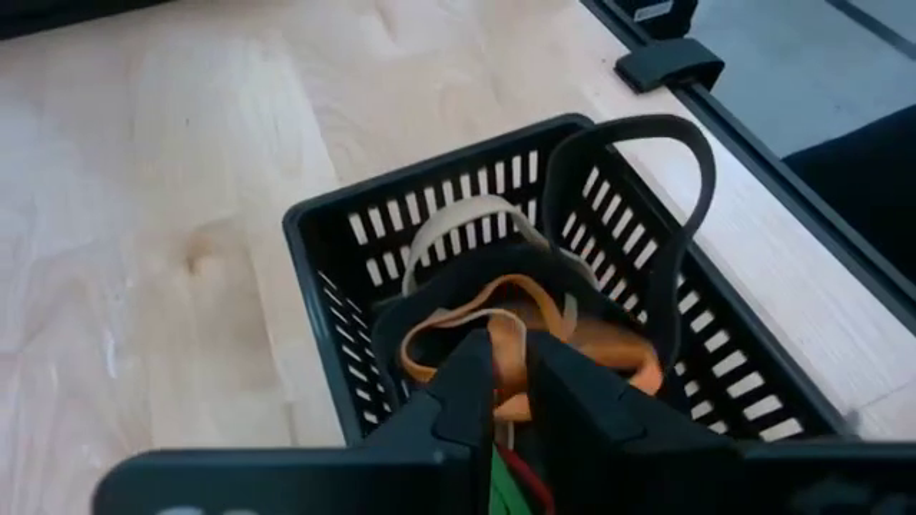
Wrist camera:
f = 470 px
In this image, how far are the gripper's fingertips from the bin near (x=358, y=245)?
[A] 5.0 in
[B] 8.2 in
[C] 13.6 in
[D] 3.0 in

D

